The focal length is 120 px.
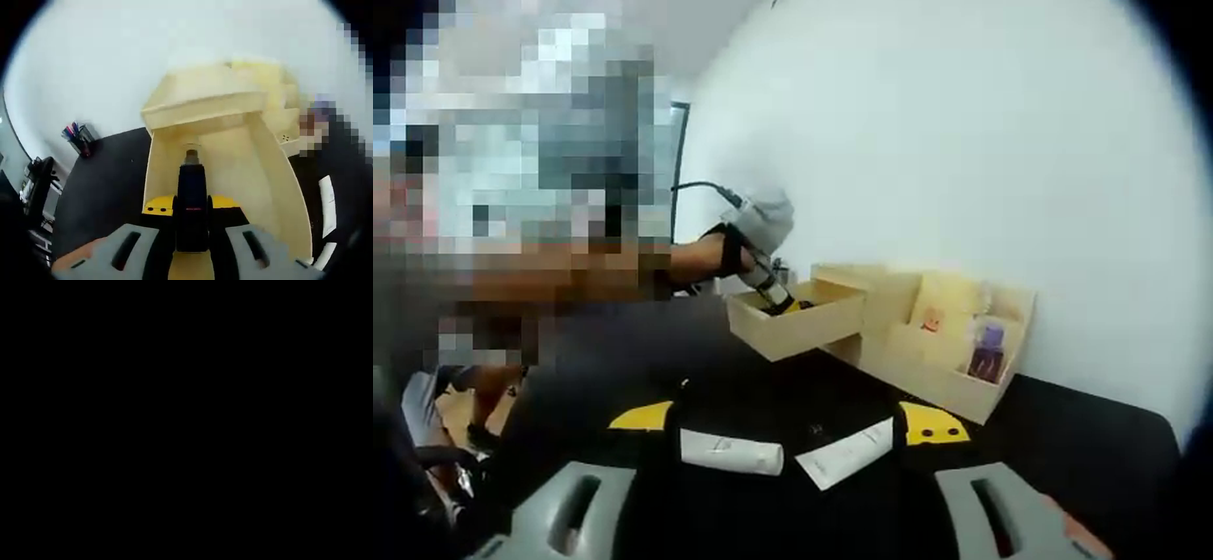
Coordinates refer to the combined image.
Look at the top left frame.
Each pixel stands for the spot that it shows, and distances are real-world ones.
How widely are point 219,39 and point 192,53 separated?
0.08 m

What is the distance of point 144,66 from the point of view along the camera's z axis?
0.830ft

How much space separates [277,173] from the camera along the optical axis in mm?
99

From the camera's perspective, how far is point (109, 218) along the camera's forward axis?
0.567 ft

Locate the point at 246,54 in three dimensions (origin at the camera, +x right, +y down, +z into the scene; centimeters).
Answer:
(14.6, -21.7, 23.4)

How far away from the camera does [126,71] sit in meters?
0.26

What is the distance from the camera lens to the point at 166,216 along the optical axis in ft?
0.24

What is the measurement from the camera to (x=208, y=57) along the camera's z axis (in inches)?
9.70

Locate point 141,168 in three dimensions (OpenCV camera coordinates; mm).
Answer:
(-105, 62, 257)

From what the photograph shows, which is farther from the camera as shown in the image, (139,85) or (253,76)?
(139,85)

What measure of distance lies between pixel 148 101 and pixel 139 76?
19.9 cm

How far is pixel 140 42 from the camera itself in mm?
208

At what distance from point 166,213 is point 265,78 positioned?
28.6cm

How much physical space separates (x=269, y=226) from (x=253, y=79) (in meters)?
0.26

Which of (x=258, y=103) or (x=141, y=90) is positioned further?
(x=141, y=90)

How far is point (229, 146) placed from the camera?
0.16 m

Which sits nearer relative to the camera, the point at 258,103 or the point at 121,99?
the point at 258,103
